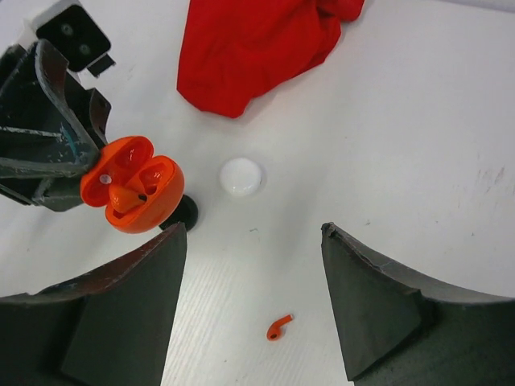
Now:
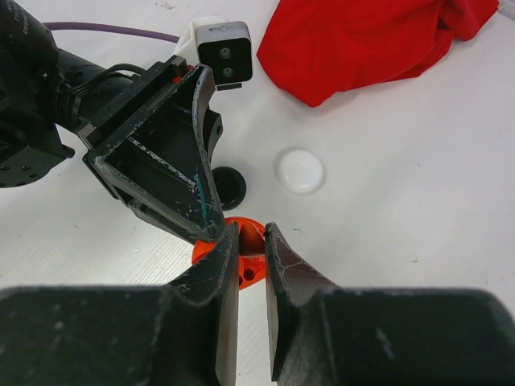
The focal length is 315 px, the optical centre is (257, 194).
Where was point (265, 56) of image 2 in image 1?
[184, 89]
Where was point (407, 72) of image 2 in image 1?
[310, 62]
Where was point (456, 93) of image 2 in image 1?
[360, 66]
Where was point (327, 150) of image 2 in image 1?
[261, 151]
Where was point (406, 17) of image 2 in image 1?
[288, 17]
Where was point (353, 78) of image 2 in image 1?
[262, 82]
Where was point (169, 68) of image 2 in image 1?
moved
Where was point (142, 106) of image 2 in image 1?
moved
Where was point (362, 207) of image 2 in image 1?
[306, 191]
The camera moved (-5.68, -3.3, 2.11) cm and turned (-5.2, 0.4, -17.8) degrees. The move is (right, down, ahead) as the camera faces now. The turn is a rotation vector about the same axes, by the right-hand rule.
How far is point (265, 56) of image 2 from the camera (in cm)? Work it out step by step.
Same point in image 1: (184, 89)
Lens distortion: small
With the camera's turn undone = (184, 89) rotated by (5.2, -0.4, 17.8) degrees = (220, 38)
Disparity in x = 220 − 265 = -45 px
Pixels from centre = 220 − 257 = -37 px
Depth = (focal length × move right − pixels from centre × move ahead) / disparity = (315 × (-5.68) − (-37) × 2.11) / (-45) = (-1789.2 − (-78.07)) / (-45) = -1711.13 / (-45) = 38.0 cm
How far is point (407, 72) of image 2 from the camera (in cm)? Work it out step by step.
Same point in image 1: (310, 62)
Lens distortion: small
With the camera's turn undone = (310, 62) rotated by (5.2, -0.4, 17.8) degrees = (354, 51)
Disparity in x = 354 − 407 = -53 px
Pixels from centre = 354 − 257 = 97 px
Depth = (focal length × move right − pixels from centre × move ahead) / disparity = (315 × (-5.68) − 97 × 2.11) / (-53) = (-1789.2 − 204.67) / (-53) = -1993.87 / (-53) = 37.6 cm
